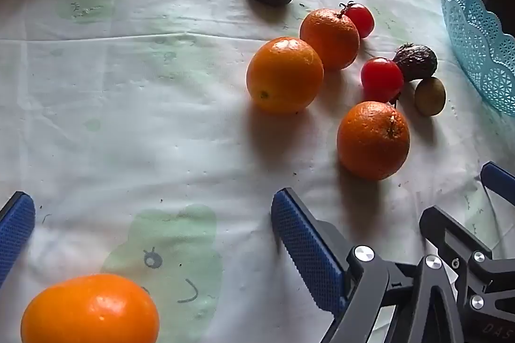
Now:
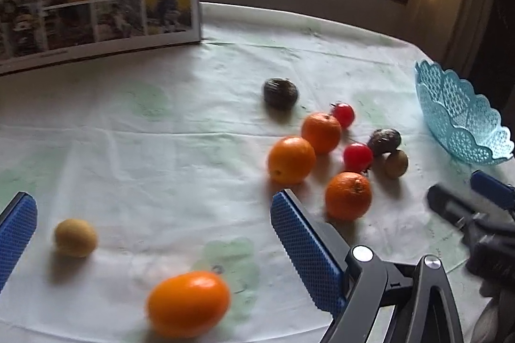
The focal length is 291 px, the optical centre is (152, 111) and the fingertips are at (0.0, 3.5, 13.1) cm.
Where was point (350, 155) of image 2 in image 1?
[374, 74]
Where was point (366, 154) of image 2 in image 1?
[395, 75]
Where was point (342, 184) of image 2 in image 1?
[369, 121]
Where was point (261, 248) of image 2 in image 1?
[230, 225]
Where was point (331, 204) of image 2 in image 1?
[347, 152]
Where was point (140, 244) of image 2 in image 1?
[39, 211]
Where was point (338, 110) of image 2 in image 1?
[351, 11]
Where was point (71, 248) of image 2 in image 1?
out of view
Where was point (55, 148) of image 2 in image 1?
out of view
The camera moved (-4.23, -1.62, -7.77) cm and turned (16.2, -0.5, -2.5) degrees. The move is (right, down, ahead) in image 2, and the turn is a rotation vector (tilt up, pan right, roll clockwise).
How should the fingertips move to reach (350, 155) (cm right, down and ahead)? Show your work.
Match in image 1: (374, 74)
Lens distortion: too large to triangulate
Depth ≈ 21.2 cm
Right of the camera ≈ 17.6 cm
Down from the camera ≈ 3.9 cm
From the fingertips = (right, down, depth) - fingertips = (17.6, 3.9, 21.2) - (0.0, 3.5, 13.1) = (17.6, 0.4, 8.1) cm
Would closing now pinch that exact spot? no
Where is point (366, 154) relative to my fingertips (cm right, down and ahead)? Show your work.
Match in image 1: (395, 75)
Lens distortion: large, but it mostly cancels out here
With the camera's turn undone = (395, 75) rotated by (-16.2, 0.5, 2.5) degrees = (401, 169)
Parallax in x = 401 - 366 = 35 px
Pixels from centre = 401 - 152 = 249 px
Depth = (focal length × move right - pixels from centre × move ahead) / parallax = (291 × (-4.23) - 249 × (-7.77)) / 35 = (-1230.93 - (-1934.73)) / 35 = 703.8 / 35 = 20.1 cm
Right of the camera ≈ 18.6 cm
Down from the camera ≈ 3.7 cm
From the fingertips = (right, down, depth) - fingertips = (18.6, 3.7, 20.1) - (0.0, 3.5, 13.1) = (18.6, 0.2, 7.0) cm
Would closing now pinch that exact spot? no
